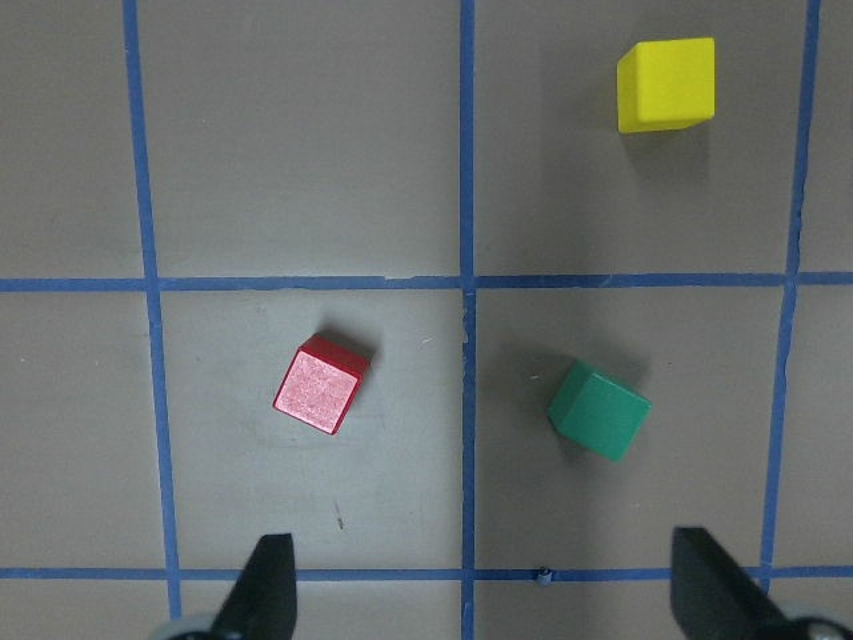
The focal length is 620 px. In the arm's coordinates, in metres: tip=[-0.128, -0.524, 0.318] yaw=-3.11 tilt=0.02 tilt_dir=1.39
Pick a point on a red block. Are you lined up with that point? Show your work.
Red block: pixel (324, 376)
Where the gripper would land: (451, 341)
Offset right in the image ≈ -0.088 m
Offset up in the image ≈ -0.013 m
Image right, in the arm's axes = (cos(yaw), sin(yaw)) = (cos(-3.11), sin(-3.11)) = (-1.000, -0.032)
Image up, in the arm's axes = (-sin(yaw), cos(yaw)) = (0.032, -1.000)
Move = offset right × image right + offset up × image up = -0.088 × (-1.000, -0.032) + (-0.013) × (0.032, -1.000) = (0.088, 0.016) m
Target = tip + move = (-0.128, -0.524) + (0.088, 0.016) = (-0.040, -0.508) m
Length of the move = √(0.088² + 0.016²) = 0.089 m
Lined up (within 0.02 m)? 0.089 ≥ 0.02, so no
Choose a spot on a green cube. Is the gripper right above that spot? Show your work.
Green cube: pixel (596, 412)
Where the gripper would land: (451, 341)
Offset right in the image ≈ 0.099 m
Offset up in the image ≈ -0.043 m
Image right, in the arm's axes = (cos(yaw), sin(yaw)) = (cos(-3.11), sin(-3.11)) = (-1.000, -0.032)
Image up, in the arm's axes = (-sin(yaw), cos(yaw)) = (0.032, -1.000)
Move = offset right × image right + offset up × image up = 0.099 × (-1.000, -0.032) + (-0.043) × (0.032, -1.000) = (-0.100, 0.040) m
Target = tip + move = (-0.128, -0.524) + (-0.100, 0.040) = (-0.228, -0.484) m
Length of the move = √((-0.100)² + 0.040²) = 0.108 m
Lined up (within 0.02 m)? 0.108 ≥ 0.02, so no
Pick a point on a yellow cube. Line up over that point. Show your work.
Yellow cube: pixel (664, 76)
Where the gripper would land: (451, 341)
Offset right in the image ≈ 0.138 m
Offset up in the image ≈ 0.178 m
Image right, in the arm's axes = (cos(yaw), sin(yaw)) = (cos(-3.11), sin(-3.11)) = (-1.000, -0.032)
Image up, in the arm's axes = (-sin(yaw), cos(yaw)) = (0.032, -1.000)
Move = offset right × image right + offset up × image up = 0.138 × (-1.000, -0.032) + 0.178 × (0.032, -1.000) = (-0.132, -0.182) m
Target = tip + move = (-0.128, -0.524) + (-0.132, -0.182) = (-0.260, -0.706) m
Length of the move = √((-0.132)² + (-0.182)²) = 0.225 m
Lined up to begin with (within 0.02 m)? 0.225 ≥ 0.02, so no
